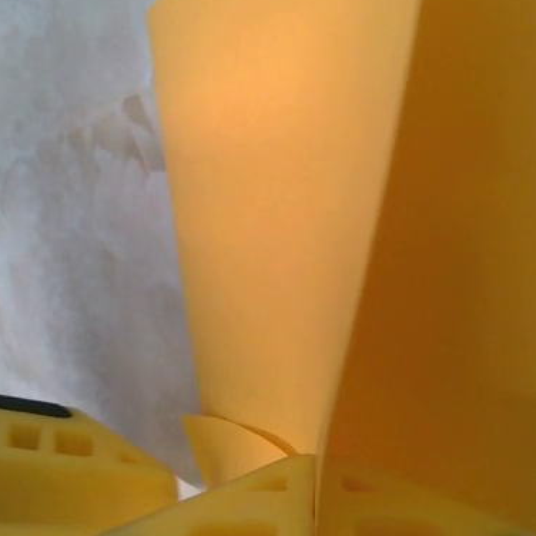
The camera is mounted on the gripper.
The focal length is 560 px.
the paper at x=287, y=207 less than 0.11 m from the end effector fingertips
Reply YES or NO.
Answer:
YES
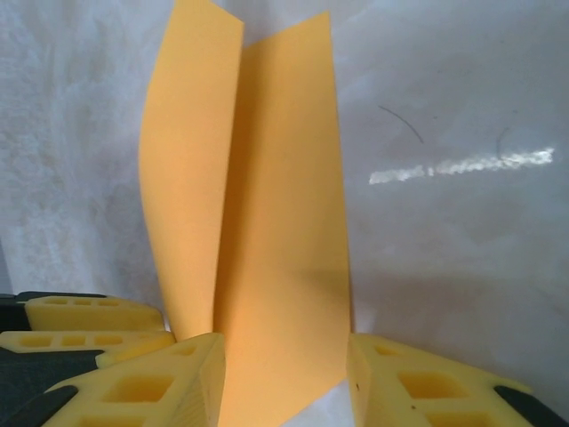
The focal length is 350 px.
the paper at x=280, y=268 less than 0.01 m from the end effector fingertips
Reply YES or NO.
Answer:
NO
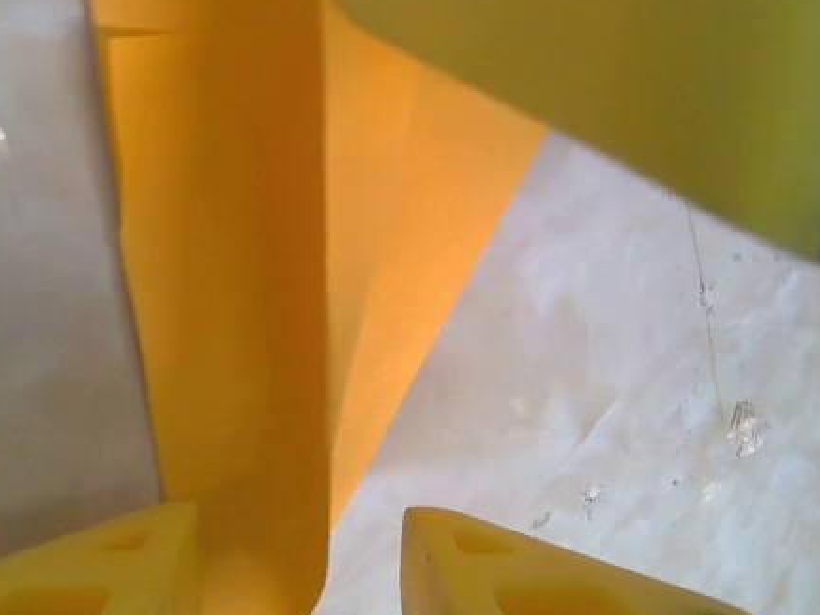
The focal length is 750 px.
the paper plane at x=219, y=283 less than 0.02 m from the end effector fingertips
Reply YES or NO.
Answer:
NO
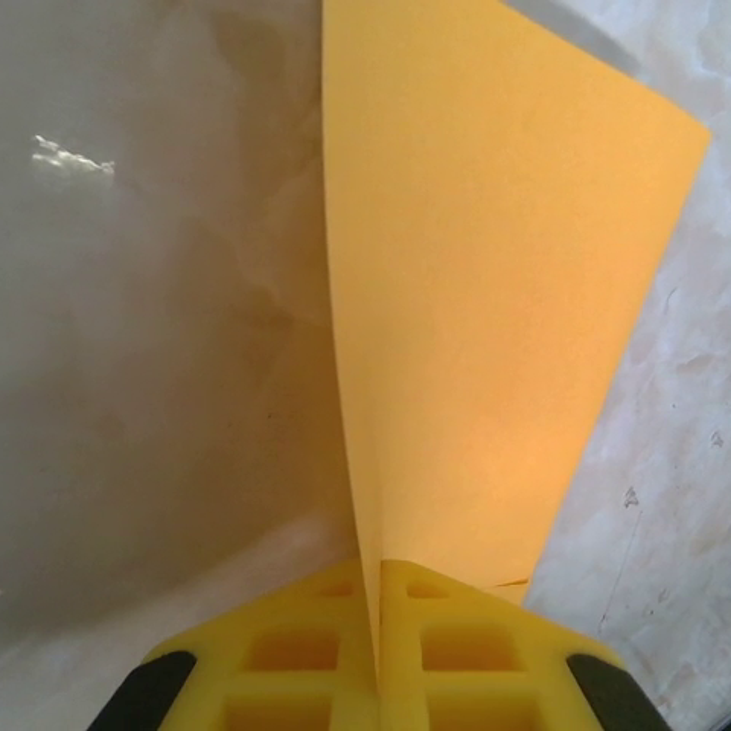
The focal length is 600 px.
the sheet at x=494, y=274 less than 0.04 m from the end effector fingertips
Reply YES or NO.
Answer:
NO
